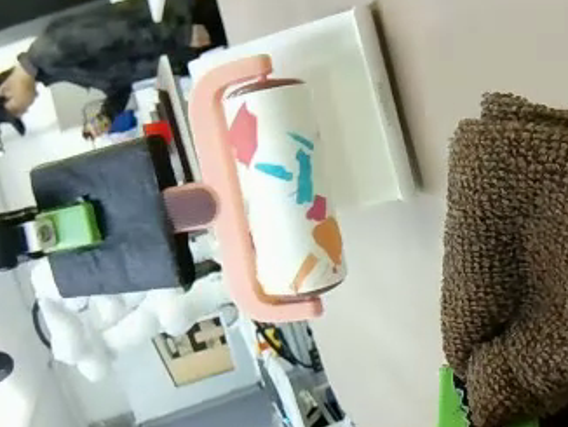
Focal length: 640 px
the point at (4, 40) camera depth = 560.1 cm.
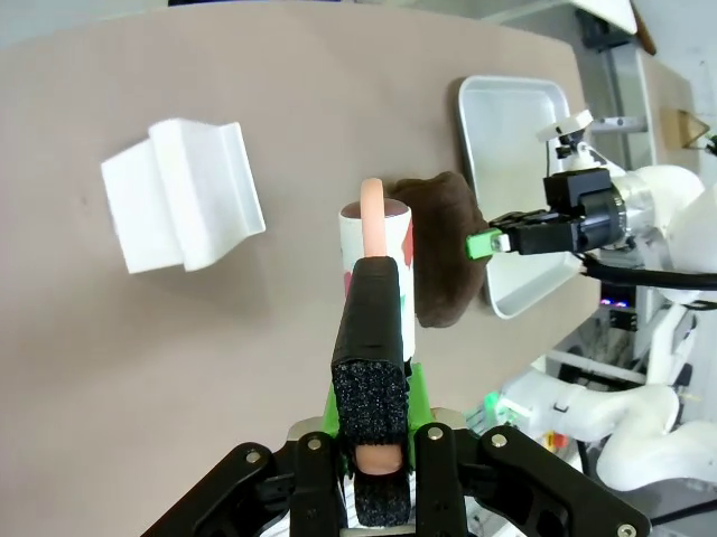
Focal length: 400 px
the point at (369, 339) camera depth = 11.5 cm.
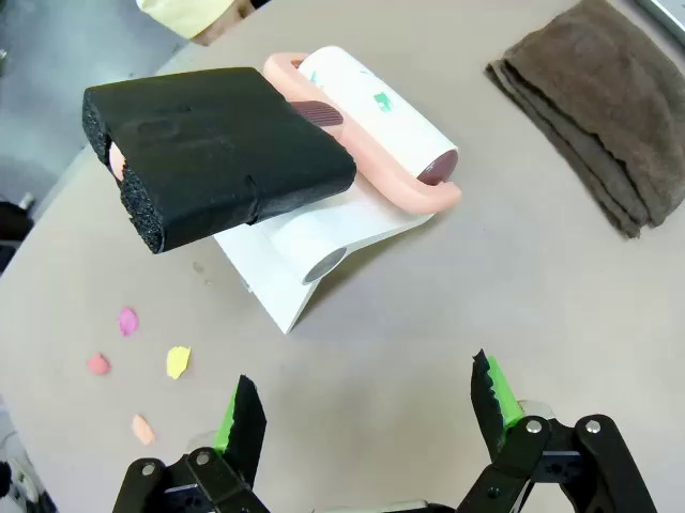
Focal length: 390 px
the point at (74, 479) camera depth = 25.7 cm.
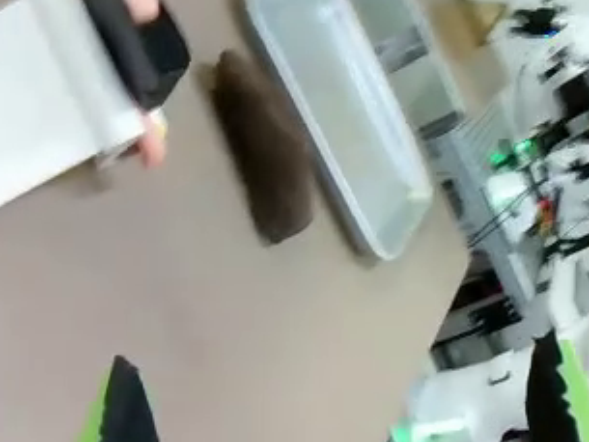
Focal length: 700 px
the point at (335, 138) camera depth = 85.4 cm.
